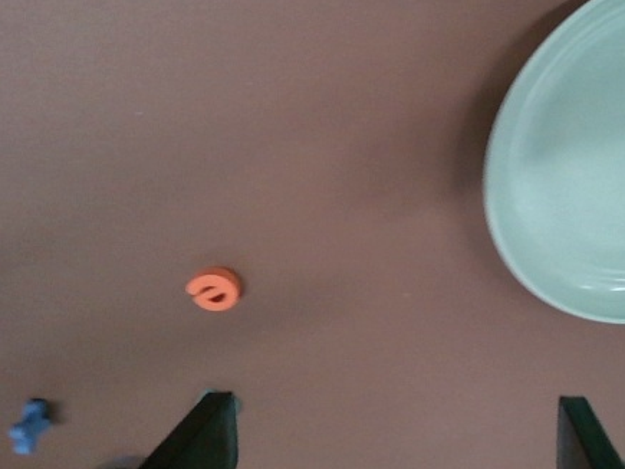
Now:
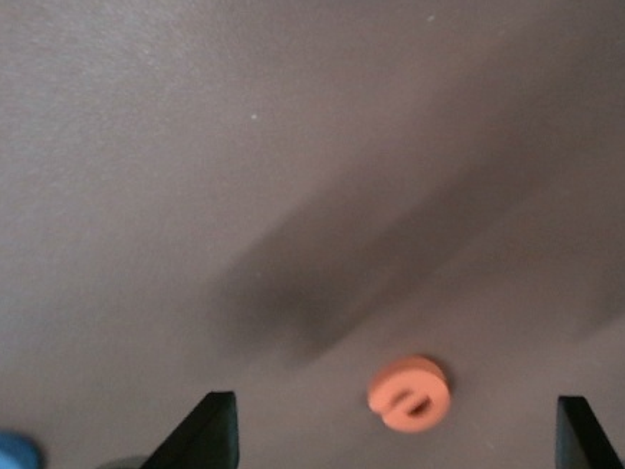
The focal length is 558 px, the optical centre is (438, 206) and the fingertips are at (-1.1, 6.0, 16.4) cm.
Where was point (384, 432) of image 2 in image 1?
[193, 307]
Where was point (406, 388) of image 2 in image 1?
[211, 285]
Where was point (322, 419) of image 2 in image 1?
[156, 291]
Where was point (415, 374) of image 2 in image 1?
[218, 278]
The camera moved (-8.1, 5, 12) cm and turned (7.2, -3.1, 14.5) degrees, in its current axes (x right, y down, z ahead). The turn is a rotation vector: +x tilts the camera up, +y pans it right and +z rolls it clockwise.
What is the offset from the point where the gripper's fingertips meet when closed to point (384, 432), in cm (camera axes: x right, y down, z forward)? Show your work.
Match in image 1: (193, 307)
Lens distortion: small
Without the rotation = (193, 307) rotated by (-7.2, 3.1, -14.5) degrees = (262, 434)
Disparity in x = 262 - 384 = -122 px
Pixels from centre = 262 - 438 = -176 px
Depth = (focal length · move right - pixels from centre · move ahead) / disparity = (558 · (-8.1) - (-176) · 12) / (-122) = (-4519.8 - (-2112)) / (-122) = -2407.8 / (-122) = 19.7 cm
Right of the camera = (x - centre x) · depth / focal length = (384 - 438) · 19.7 / 558 = -1.9 cm
Down from the camera = (y - centre y) · depth / focal length = (432 - 206) · 19.7 / 558 = 8.0 cm
From the fingertips = (right, down, depth) - fingertips = (-1.9, 8.0, 19.7) - (-1.1, 6.0, 16.4) = (-0.8, 2.0, 3.3) cm
Would closing now pinch that exact spot? no
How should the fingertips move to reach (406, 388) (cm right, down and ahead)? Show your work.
Match in image 1: (211, 285)
Lens distortion: small
Without the rotation = (211, 285) rotated by (-7.2, 3.1, -14.5) degrees = (275, 407)
Disparity in x = 275 - 406 = -131 px
Pixels from centre = 275 - 438 = -163 px
Depth = (focal length · move right - pixels from centre · move ahead) / disparity = (558 · (-8.1) - (-163) · 12) / (-131) = (-4519.8 - (-1956)) / (-131) = -2563.8 / (-131) = 19.6 cm
Right of the camera = (x - centre x) · depth / focal length = (406 - 438) · 19.6 / 558 = -1.1 cm
Down from the camera = (y - centre y) · depth / focal length = (388 - 206) · 19.6 / 558 = 6.4 cm
From the fingertips = (right, down, depth) - fingertips = (-1.1, 6.4, 19.6) - (-1.1, 6.0, 16.4) = (0.0, 0.4, 3.2) cm
Would closing now pinch that exact spot? no
